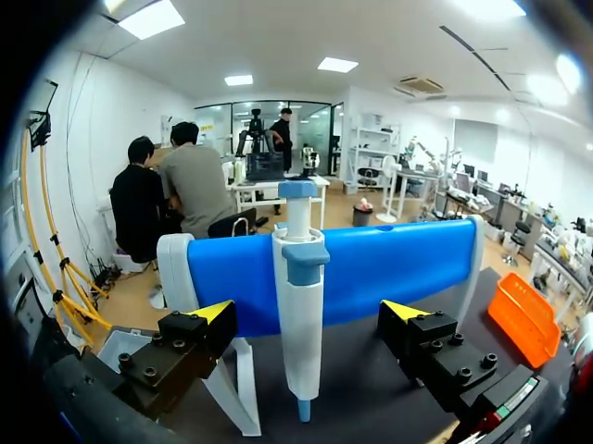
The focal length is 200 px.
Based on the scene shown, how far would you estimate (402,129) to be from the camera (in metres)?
4.030

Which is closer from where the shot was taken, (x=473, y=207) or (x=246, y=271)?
(x=246, y=271)

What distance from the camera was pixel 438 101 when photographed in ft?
9.465

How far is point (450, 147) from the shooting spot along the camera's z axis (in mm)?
4303

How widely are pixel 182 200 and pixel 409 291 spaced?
1.147 m

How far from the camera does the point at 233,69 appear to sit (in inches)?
103.84

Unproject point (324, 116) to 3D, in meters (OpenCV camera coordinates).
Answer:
(0.528, -3.319, 4.933)

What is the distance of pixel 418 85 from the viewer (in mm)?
2620

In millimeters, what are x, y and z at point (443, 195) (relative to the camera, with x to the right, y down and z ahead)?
(1321, -348, 1545)

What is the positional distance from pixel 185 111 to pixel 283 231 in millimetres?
5401

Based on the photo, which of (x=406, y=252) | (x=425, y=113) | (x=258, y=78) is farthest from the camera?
(x=425, y=113)

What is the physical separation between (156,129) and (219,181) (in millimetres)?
3048

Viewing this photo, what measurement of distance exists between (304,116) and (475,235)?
5744mm

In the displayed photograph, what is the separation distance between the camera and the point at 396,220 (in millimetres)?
2826

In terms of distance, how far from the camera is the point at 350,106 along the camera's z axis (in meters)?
3.734

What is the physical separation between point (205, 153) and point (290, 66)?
3.212m

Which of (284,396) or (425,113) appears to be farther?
(425,113)

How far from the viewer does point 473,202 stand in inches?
52.98

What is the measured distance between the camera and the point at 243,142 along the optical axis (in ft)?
8.598

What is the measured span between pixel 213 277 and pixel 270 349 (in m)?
0.266

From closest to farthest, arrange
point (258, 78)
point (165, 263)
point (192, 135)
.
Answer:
1. point (165, 263)
2. point (192, 135)
3. point (258, 78)

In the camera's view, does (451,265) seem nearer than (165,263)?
No

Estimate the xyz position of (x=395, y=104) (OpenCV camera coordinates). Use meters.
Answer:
(2.179, -3.138, 3.723)
